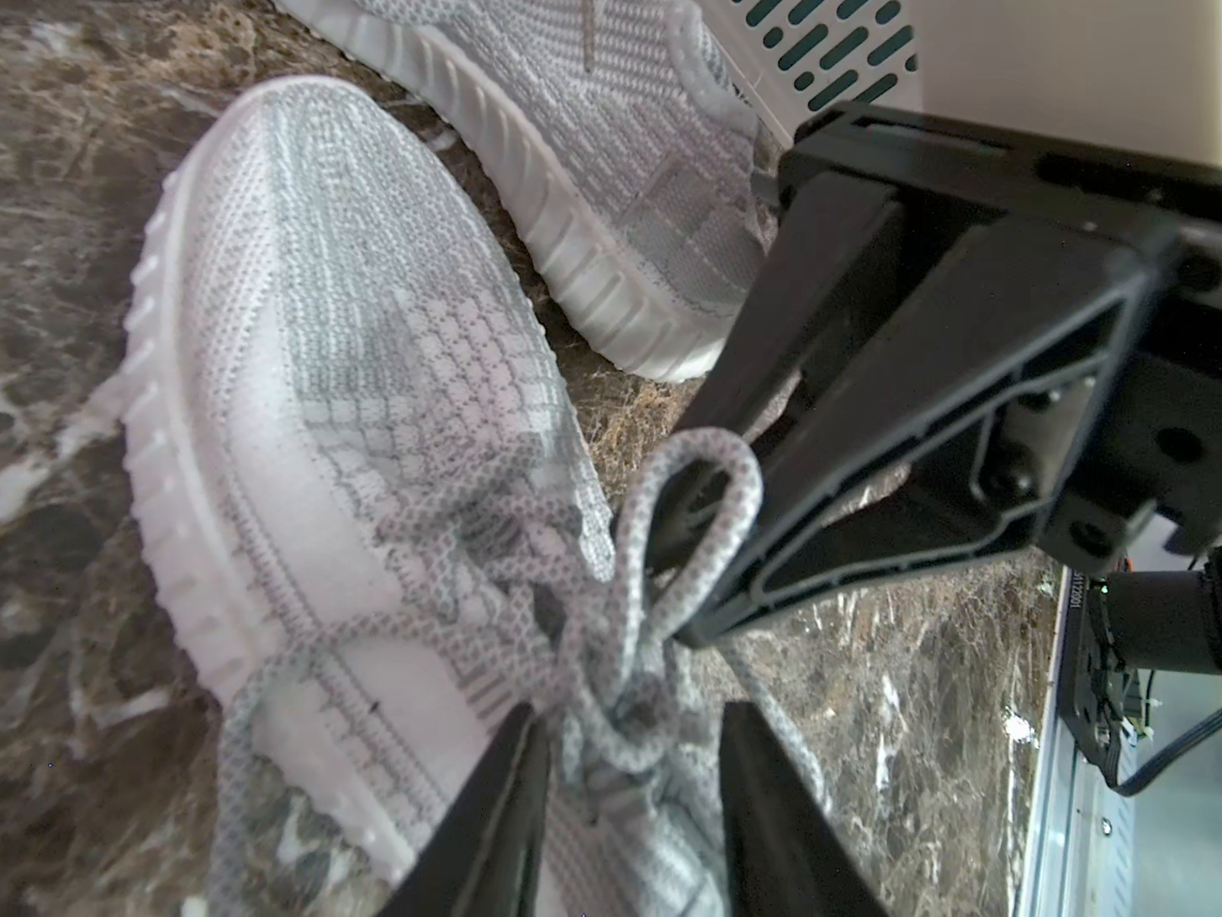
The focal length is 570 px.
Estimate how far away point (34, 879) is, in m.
0.099
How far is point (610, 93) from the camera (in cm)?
14.1
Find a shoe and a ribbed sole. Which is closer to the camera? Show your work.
Shoe: pixel (377, 364), depth ≈ 12.5 cm
Ribbed sole: pixel (640, 330), depth ≈ 17.5 cm
Compare the depths: 12.5 < 17.5
Closer: shoe
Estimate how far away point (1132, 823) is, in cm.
38.8
